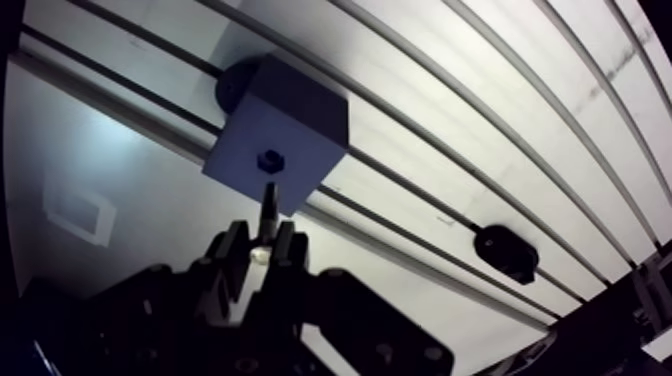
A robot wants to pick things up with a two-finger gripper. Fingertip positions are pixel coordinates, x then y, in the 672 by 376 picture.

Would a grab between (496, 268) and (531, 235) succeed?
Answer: Yes

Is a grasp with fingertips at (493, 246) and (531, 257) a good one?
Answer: No

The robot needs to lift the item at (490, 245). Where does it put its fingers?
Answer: [[489, 269], [543, 238]]

